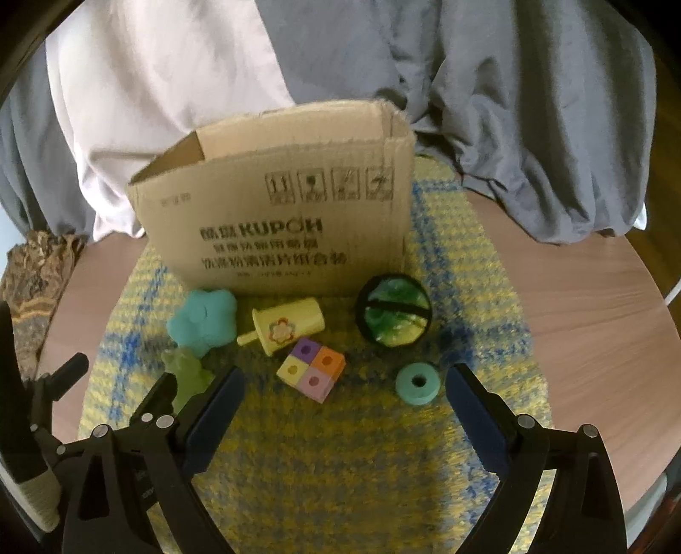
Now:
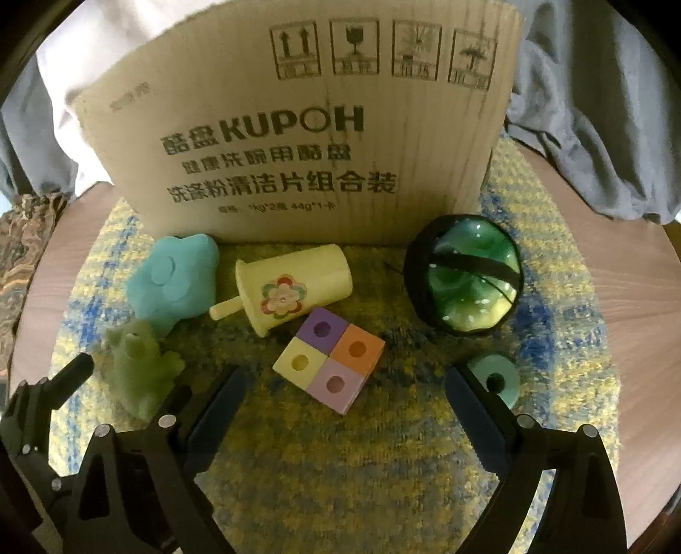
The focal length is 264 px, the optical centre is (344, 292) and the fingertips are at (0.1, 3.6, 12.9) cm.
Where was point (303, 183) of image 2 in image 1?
[291, 260]
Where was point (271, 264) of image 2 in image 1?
[273, 311]
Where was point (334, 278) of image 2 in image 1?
[313, 318]
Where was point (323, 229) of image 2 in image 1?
[305, 285]
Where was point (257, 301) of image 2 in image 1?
[266, 334]
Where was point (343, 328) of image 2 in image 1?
[318, 348]
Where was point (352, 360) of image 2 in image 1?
[324, 367]
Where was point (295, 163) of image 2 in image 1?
[285, 249]
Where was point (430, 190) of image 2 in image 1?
[368, 260]
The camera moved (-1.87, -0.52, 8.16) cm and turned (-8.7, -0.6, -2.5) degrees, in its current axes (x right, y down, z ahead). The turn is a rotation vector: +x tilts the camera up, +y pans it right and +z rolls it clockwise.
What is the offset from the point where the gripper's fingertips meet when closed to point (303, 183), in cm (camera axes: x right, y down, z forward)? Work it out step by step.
Same point in image 1: (291, 260)
Lens distortion: too large to triangulate
Depth ~ 12.1 cm
Right of the camera ~ -2.0 cm
Down from the camera ~ -5.4 cm
Offset = (right, down, depth) - fingertips = (-2.0, -5.4, 12.1) - (0.1, 3.6, 12.9) = (-2.1, -9.0, -0.8) cm
Between the fingers? no
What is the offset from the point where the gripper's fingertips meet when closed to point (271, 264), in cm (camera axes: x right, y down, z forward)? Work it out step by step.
Same point in image 1: (273, 311)
Lens distortion: small
With the camera's turn undone = (273, 311) rotated by (8.7, 0.6, 2.5) degrees = (276, 268)
Disparity in x = 276 - 271 = 5 px, too small to triangulate
Depth ~ 12.4 cm
Right of the camera ~ -3.6 cm
Down from the camera ~ -1.4 cm
Offset = (right, down, depth) - fingertips = (-3.6, -1.4, 12.4) - (0.1, 3.6, 12.9) = (-3.7, -5.0, -0.5) cm
Between the fingers? no
